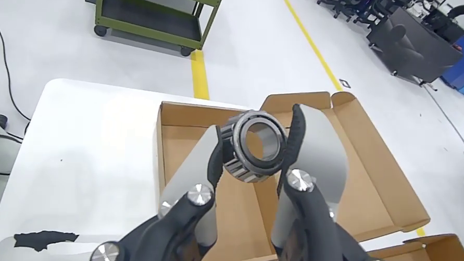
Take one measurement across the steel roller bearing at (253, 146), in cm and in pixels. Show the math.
True size ~ 3.5 cm
Edges: (251, 110), (256, 181)
Size in the image = sqrt((256 - 251)**2 + (181 - 110)**2) = 71 px
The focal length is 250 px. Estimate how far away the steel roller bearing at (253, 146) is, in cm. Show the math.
Depth = focal length * true size / size in the image = 250 * 3.5 / 71 = 12.3 cm
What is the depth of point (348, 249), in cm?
7.4
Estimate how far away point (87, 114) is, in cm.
49.3
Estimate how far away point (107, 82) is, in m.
1.264
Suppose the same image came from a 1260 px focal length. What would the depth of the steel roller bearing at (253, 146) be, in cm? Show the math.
Depth = focal length * true size / size in the image = 1260 * 3.5 / 71 = 62.1 cm
